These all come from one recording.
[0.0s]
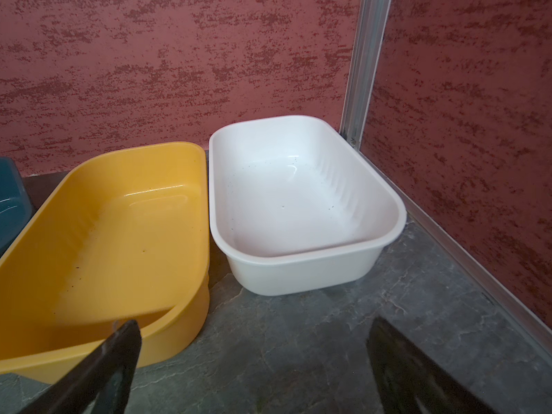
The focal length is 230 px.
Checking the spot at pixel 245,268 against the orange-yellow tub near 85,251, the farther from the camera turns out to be the orange-yellow tub near 85,251.
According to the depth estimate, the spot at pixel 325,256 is 6.6 inches from the camera.
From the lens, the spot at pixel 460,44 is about 11.2 inches away.
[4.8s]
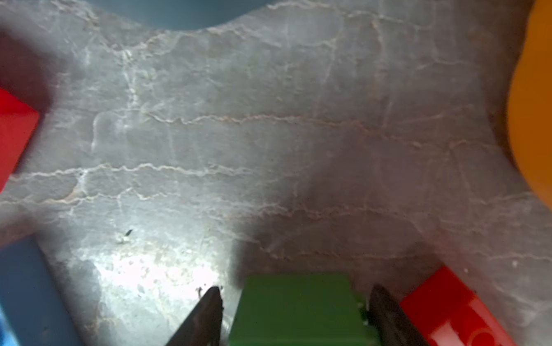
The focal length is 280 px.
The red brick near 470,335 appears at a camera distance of 3.4 inches.
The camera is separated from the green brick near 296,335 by 3.1 inches.
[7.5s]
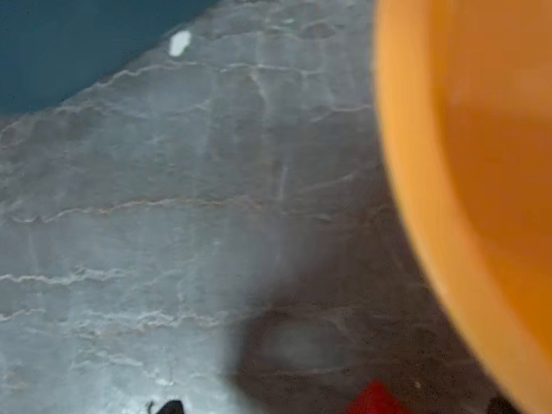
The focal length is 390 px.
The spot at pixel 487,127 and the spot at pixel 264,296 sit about 2.9 inches from each other.
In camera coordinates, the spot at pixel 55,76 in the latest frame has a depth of 4.1 inches.
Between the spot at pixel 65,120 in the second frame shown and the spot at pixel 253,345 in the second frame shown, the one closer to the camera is the spot at pixel 253,345 in the second frame shown.
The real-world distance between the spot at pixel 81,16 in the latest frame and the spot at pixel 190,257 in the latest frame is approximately 2.4 inches.
